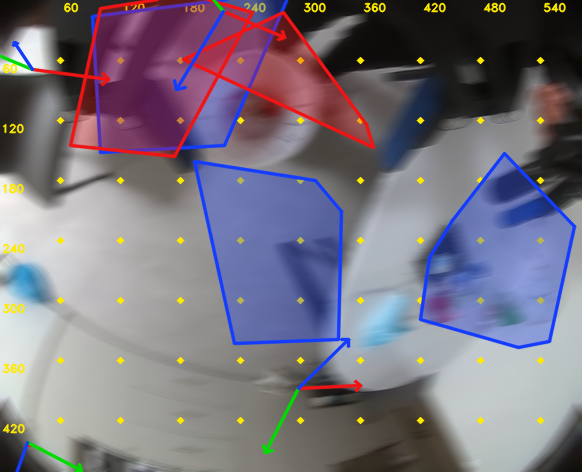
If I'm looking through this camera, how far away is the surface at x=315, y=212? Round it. 1.13 m.
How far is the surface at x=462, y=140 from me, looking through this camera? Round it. 0.27 m.
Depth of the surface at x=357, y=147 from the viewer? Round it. 1.01 m.
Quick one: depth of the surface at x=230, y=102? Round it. 0.56 m.
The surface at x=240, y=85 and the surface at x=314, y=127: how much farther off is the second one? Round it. 0.41 m.
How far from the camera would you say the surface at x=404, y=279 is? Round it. 0.37 m.
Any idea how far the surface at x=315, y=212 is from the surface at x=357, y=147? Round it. 0.39 m.
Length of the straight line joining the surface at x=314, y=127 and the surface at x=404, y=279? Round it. 0.80 m.
